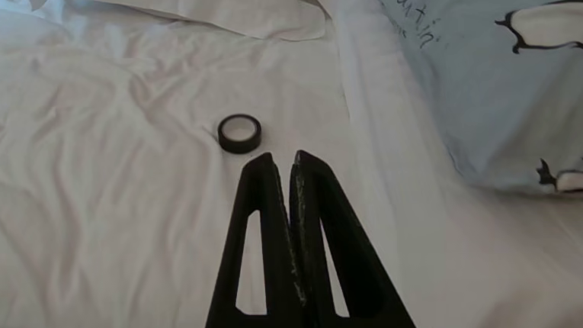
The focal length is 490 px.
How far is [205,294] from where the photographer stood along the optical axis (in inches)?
17.59

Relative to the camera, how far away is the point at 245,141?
0.604m

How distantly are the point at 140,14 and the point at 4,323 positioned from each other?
583 millimetres

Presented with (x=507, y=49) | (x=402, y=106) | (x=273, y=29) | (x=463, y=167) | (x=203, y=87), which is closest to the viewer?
(x=463, y=167)

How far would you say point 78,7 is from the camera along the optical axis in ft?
2.759

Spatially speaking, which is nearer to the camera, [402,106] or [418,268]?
[418,268]

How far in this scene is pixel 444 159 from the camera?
0.490 meters

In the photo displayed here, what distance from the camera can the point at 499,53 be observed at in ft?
1.422

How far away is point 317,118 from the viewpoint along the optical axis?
0.674 meters

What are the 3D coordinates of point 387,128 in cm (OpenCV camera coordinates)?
(10.8, -4.0, 57.6)

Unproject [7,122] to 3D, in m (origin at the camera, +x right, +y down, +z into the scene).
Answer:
(-0.365, -0.054, 0.600)

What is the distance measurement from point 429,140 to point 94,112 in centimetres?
41.9

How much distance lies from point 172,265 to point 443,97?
29.4 cm

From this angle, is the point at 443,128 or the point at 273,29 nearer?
the point at 443,128

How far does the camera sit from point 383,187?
20.67 inches

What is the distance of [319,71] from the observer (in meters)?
0.774

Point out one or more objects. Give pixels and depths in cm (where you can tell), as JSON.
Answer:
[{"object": "small black tape ring", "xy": [240, 133]}, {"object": "pale blue penguin pillow", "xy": [556, 57], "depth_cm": 40.9}]
